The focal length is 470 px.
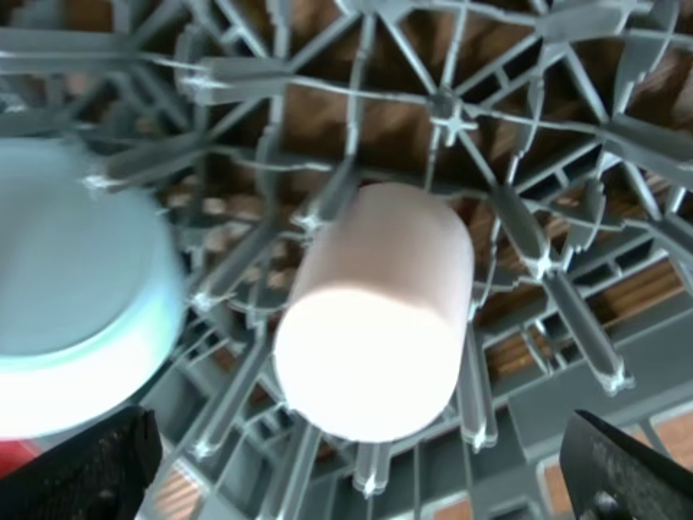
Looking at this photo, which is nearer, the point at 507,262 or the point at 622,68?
the point at 622,68

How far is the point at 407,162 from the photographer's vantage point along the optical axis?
0.230 m

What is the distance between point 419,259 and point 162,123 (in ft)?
0.501

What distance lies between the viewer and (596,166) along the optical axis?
0.667 feet

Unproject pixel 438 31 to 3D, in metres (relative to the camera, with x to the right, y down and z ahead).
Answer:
(0.039, -0.098, 0.199)

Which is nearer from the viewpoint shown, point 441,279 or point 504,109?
point 441,279

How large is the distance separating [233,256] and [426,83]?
0.111 m

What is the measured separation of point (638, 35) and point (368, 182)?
12.5 cm

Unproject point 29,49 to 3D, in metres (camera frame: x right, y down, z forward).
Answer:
(-0.107, -0.071, 0.158)

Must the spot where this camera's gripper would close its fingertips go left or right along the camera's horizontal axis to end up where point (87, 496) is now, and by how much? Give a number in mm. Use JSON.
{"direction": "left", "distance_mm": 42}

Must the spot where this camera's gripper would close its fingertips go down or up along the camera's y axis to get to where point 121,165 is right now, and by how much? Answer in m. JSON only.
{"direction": "up", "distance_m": 0.068}

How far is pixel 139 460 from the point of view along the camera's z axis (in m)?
0.089

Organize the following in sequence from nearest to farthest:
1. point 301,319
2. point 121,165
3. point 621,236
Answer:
point 301,319 < point 121,165 < point 621,236

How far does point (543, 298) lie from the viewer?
23.9cm

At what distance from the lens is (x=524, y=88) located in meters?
0.194

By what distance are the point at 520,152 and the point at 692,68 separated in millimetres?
83

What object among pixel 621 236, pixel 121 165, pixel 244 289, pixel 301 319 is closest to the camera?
pixel 301 319

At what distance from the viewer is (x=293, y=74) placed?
0.683ft

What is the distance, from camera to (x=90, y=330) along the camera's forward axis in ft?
0.541

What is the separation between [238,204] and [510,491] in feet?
0.628

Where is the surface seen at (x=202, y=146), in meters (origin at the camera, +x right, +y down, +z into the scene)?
(-0.067, -0.053, 0.219)

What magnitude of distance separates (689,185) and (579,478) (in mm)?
98

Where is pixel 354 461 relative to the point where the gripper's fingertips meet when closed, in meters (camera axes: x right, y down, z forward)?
(0.004, 0.092, 0.199)

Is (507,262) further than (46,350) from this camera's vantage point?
Yes

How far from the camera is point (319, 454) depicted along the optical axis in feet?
1.016

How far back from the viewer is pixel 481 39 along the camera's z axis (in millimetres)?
196

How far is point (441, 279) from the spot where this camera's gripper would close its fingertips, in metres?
0.070
